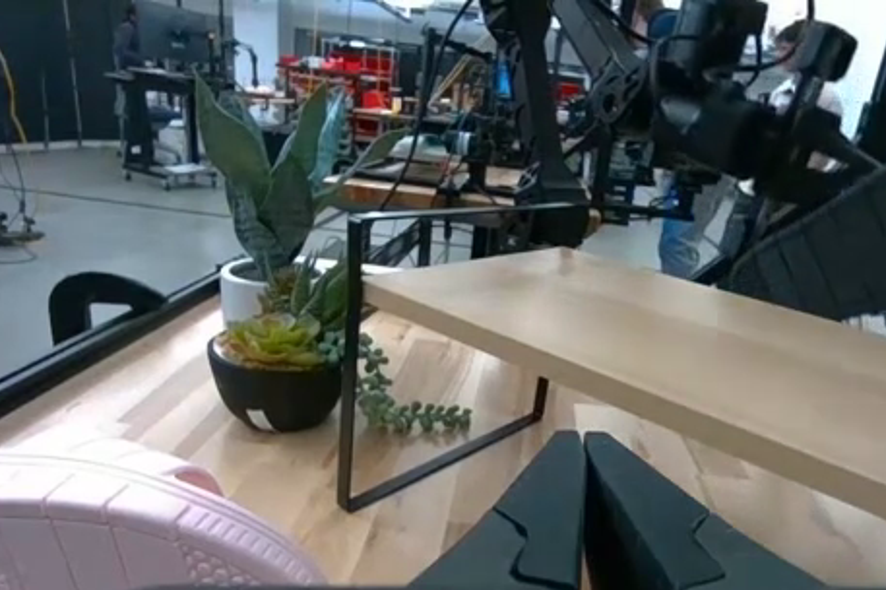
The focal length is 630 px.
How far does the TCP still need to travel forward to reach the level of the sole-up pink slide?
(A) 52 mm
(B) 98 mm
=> B
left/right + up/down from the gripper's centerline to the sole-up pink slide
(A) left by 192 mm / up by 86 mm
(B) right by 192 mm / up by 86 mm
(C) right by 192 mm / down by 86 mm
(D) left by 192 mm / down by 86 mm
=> D
